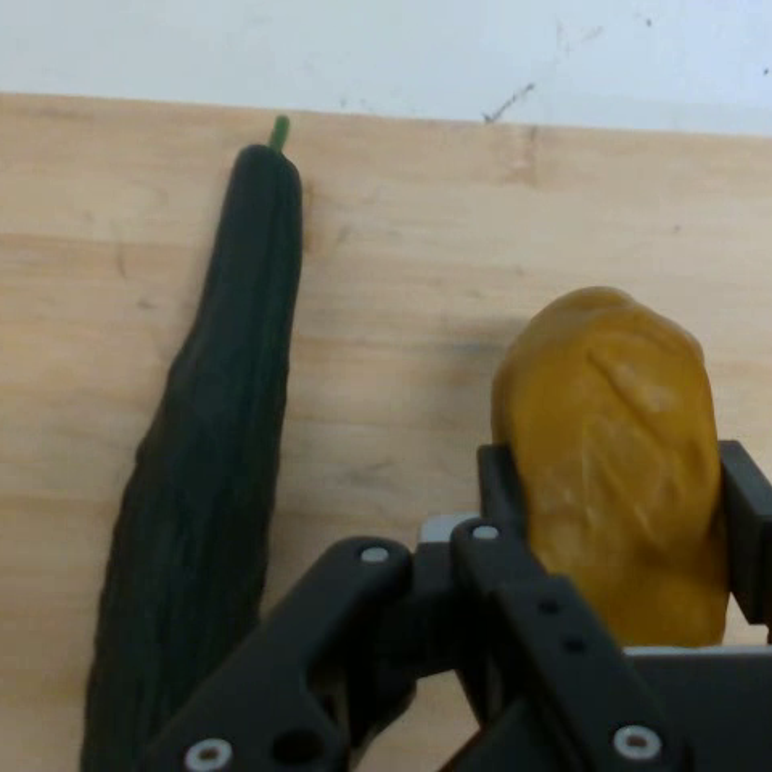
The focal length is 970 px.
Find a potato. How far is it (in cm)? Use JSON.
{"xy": [616, 457], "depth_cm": 17.6}
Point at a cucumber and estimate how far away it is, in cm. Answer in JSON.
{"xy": [213, 500], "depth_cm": 22.4}
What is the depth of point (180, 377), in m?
0.236
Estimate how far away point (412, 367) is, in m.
0.265
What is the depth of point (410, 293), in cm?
27.1
